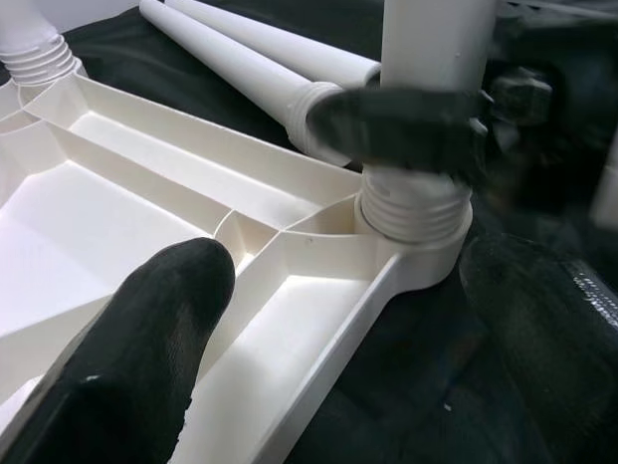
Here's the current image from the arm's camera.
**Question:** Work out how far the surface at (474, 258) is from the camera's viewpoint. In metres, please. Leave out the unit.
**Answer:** 0.093

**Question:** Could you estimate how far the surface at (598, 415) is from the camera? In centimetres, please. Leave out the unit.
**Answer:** 6.0

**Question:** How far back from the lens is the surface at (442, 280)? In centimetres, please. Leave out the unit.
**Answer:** 20.6

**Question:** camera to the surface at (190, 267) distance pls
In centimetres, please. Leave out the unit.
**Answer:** 8.1

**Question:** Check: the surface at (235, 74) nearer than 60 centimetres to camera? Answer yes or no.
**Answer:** Yes

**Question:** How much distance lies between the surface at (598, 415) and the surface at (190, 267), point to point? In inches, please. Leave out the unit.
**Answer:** 2.9

